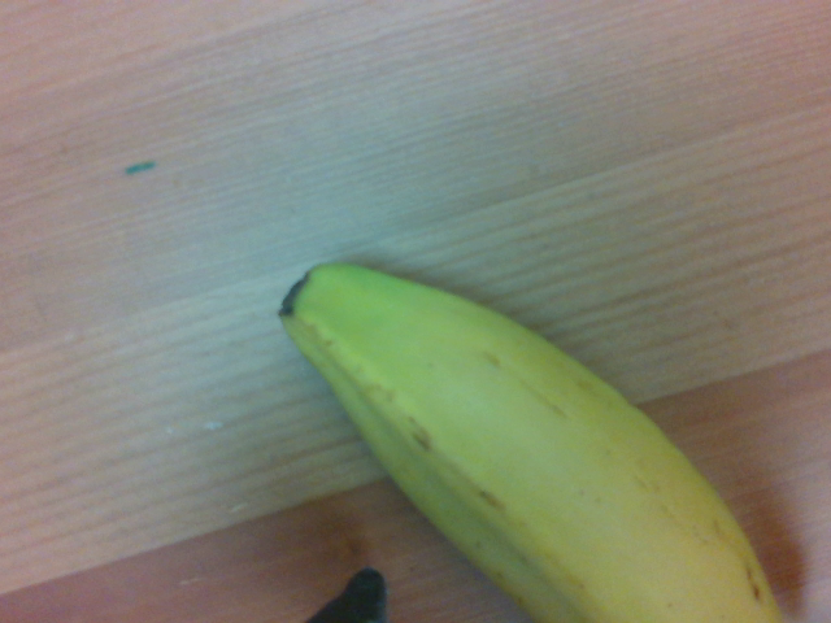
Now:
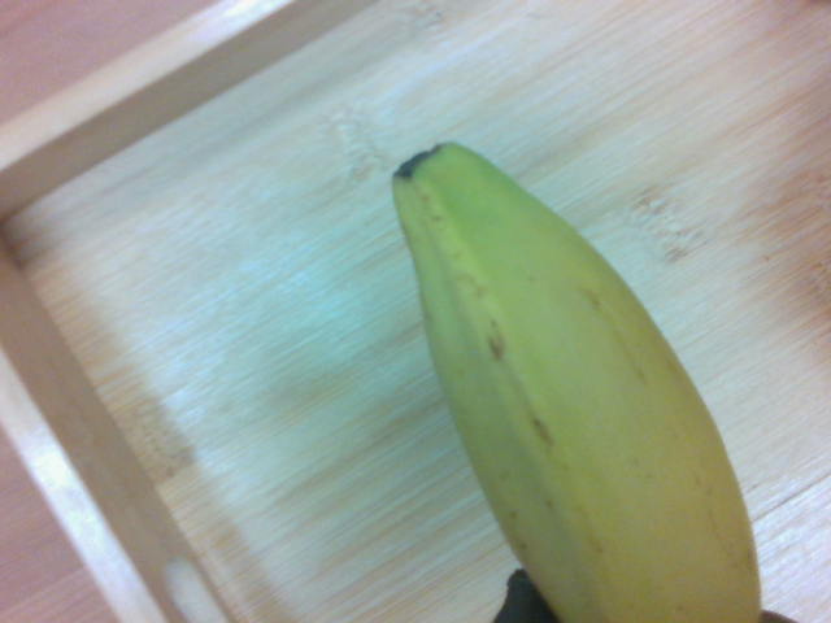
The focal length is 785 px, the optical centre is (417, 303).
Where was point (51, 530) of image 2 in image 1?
out of view
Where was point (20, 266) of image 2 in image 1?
out of view
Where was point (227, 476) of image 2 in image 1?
out of view
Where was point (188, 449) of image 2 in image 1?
out of view
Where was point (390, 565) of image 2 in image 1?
out of view
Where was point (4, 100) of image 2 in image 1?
out of view
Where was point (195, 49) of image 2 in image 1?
out of view
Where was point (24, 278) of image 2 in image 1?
out of view
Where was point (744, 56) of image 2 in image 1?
out of view
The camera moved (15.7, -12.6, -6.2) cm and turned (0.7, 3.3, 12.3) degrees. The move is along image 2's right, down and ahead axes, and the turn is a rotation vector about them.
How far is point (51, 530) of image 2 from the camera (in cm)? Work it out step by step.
Match in image 1: out of view, so can't triangulate
Estimated depth ≈ 21.0 cm
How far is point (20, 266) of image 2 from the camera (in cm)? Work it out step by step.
Match in image 1: out of view, so can't triangulate
Estimated depth ≈ 20.3 cm
